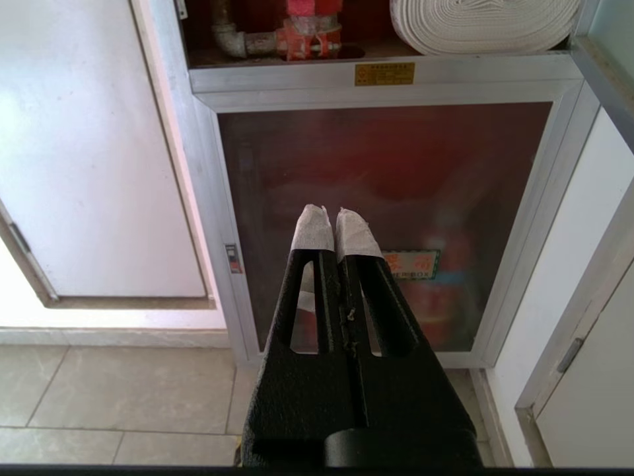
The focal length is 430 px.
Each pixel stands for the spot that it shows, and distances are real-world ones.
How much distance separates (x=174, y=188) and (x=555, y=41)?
2.785 feet

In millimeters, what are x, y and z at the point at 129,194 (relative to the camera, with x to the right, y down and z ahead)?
(-488, -113, 1089)

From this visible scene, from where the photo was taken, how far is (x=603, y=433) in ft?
2.38

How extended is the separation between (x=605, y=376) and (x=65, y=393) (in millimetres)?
1410

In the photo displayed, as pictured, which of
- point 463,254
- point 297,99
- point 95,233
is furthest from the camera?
point 95,233

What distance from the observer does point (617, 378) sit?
0.69 m

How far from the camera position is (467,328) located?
1.05m

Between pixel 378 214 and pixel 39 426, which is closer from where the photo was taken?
pixel 378 214

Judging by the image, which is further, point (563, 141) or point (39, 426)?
point (39, 426)

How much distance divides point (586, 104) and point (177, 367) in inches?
50.04

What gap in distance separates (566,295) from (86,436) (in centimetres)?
127.5

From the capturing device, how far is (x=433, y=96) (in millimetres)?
695

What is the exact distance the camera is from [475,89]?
68.5 centimetres

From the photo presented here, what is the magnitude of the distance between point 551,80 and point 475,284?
17.52 inches

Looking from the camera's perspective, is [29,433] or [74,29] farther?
[29,433]

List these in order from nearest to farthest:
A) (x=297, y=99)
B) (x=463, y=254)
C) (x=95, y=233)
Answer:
(x=297, y=99)
(x=463, y=254)
(x=95, y=233)

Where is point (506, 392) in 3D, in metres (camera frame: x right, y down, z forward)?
(0.460, 0.375, 1.059)

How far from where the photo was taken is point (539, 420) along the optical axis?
3.147 feet

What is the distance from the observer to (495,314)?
99.7cm

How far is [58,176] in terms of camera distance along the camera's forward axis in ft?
3.46

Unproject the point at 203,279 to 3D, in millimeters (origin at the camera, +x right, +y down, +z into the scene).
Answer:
(-343, 126, 1279)

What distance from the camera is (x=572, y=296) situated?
2.455 ft

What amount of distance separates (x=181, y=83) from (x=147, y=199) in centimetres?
48.7
